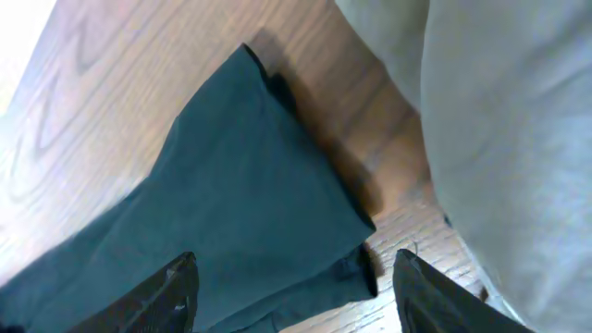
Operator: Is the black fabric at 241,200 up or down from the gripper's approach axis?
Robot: down
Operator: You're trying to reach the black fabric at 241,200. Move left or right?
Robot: left
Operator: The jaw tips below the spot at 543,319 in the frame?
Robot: no
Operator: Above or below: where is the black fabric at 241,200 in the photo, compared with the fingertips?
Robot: above
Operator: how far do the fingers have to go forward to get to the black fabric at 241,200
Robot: 3.4in
